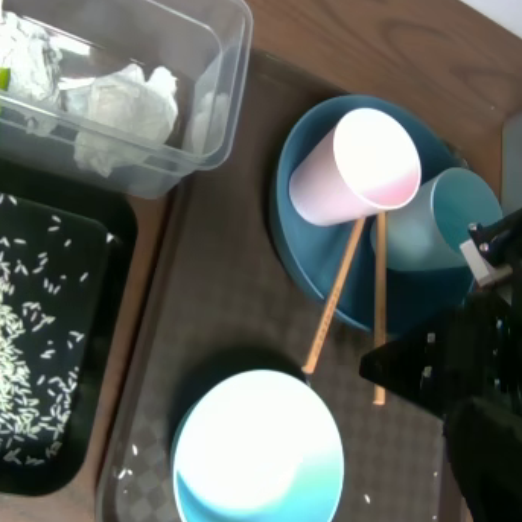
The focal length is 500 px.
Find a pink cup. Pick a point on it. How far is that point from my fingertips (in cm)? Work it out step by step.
Where the fingertips would meet: pixel (203, 425), depth ≈ 9.5 cm
Pink cup: pixel (355, 178), depth ≈ 35.4 cm
Ahead = object depth − fingertip depth = 35.4 − 9.5 = 25.9 cm
Right of the fingertips ≈ 10.6 cm
Down from the fingertips ≈ -8.5 cm
Total distance = √(ahead² + right² + down²) = √(25.9² + 10.6² + (-8.5)²) = 29.2 cm
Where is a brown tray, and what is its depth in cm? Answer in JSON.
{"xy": [230, 317], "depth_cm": 37.8}
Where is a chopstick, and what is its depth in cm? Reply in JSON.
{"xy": [346, 265], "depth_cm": 38.9}
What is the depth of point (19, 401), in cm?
31.1
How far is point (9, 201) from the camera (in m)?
0.34
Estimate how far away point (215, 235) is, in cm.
38.9
